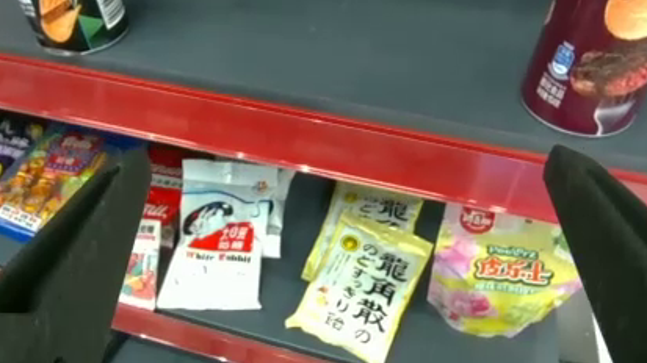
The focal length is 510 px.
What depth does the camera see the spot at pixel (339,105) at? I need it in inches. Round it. 12
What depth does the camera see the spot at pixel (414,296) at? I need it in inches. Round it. 27
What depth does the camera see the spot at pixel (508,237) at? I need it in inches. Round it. 22
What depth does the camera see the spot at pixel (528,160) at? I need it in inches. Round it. 11
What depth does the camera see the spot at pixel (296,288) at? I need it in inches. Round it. 28
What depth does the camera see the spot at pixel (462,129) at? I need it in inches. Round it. 12
